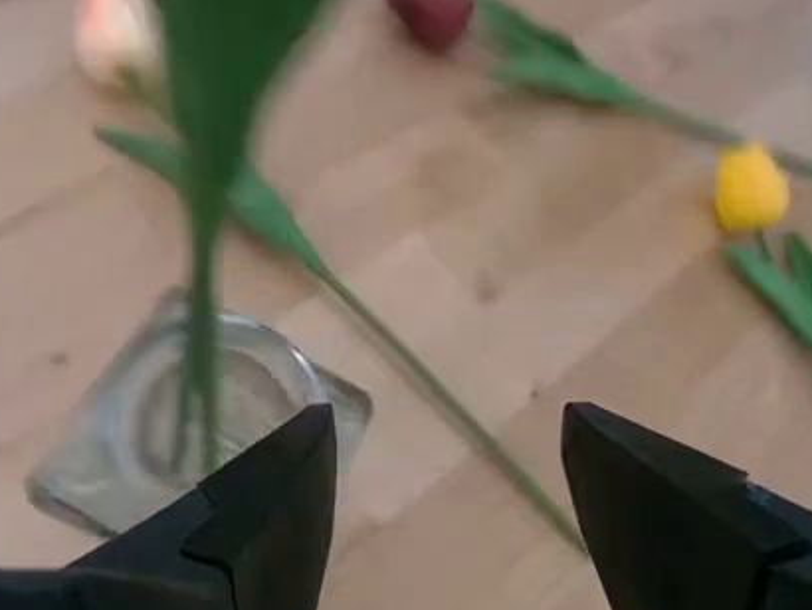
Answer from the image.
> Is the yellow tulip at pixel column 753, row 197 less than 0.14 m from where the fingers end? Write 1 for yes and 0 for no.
0
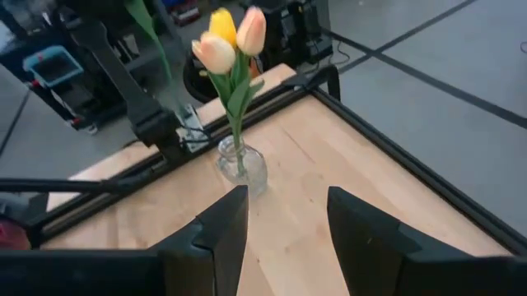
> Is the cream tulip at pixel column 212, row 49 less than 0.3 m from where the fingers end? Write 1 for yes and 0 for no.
1
